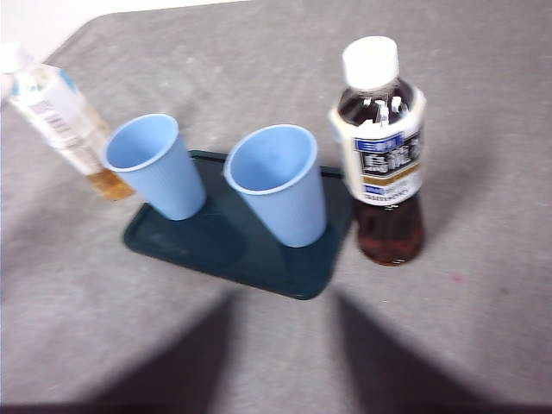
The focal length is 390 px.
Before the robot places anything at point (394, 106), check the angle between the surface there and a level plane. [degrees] About 42°.
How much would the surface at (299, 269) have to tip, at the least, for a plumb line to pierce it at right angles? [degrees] About 1°.
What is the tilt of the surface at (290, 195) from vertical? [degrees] About 4°.
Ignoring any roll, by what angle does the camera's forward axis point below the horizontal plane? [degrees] About 51°.
